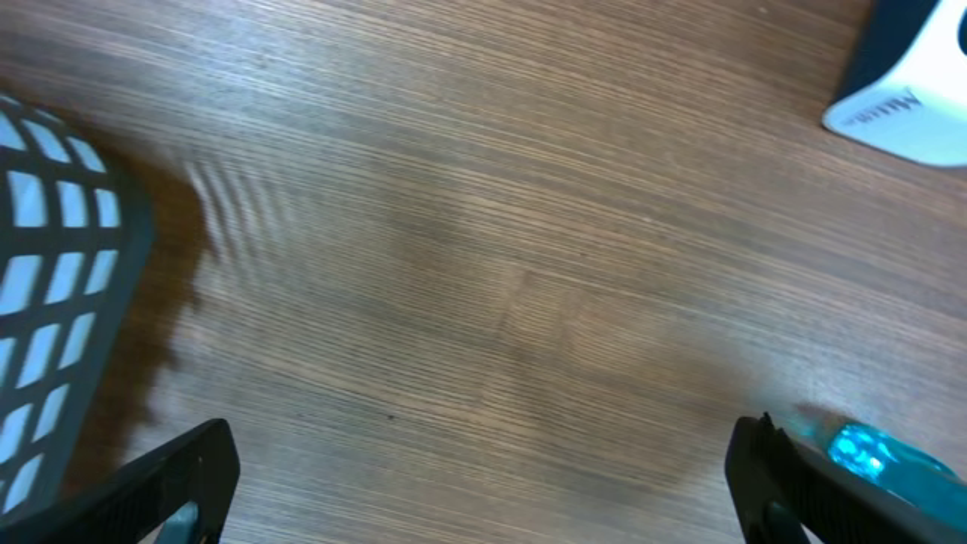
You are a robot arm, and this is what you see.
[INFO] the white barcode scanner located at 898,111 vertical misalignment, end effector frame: Up: 3.8cm.
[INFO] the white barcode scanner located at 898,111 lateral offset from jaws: Right: 20.7cm.
